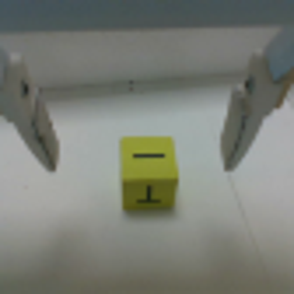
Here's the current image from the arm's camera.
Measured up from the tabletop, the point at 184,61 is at 1.9 cm.
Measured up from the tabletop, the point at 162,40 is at 4.0 cm.
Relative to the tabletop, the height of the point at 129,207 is 0.0 cm.
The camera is 21.6 cm above the tabletop.
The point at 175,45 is 3.5 cm above the tabletop.
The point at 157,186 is 2.7 cm above the tabletop.
